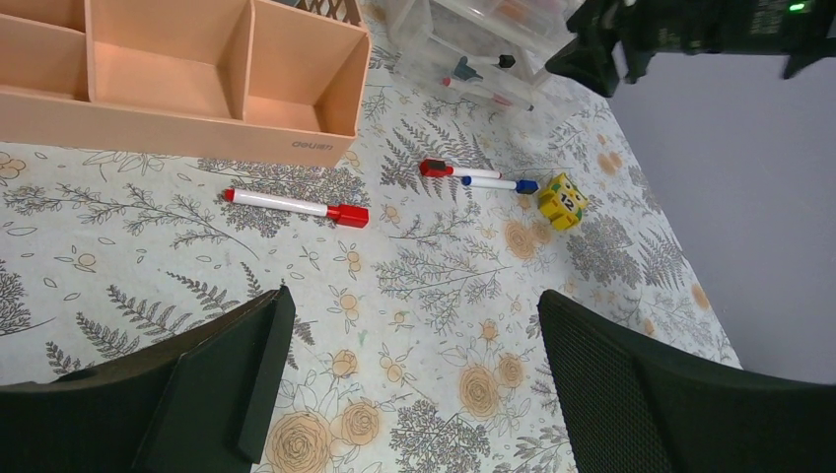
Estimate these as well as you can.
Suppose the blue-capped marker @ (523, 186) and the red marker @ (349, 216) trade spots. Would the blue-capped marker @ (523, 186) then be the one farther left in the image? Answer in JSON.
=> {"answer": "yes"}
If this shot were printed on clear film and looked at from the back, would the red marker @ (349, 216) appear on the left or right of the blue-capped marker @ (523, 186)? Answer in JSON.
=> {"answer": "right"}
